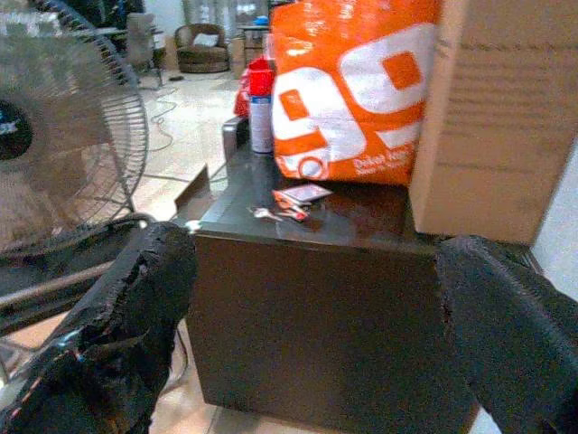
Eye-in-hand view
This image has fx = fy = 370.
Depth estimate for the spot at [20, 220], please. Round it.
0.67 m

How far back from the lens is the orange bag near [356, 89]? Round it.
0.63 m

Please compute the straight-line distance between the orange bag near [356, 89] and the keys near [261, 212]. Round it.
0.27 m

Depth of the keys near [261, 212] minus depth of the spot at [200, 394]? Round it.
-0.29 m

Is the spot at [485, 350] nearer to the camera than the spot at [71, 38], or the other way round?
The spot at [485, 350]

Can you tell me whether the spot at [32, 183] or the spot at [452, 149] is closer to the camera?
The spot at [452, 149]

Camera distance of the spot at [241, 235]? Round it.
0.58 m

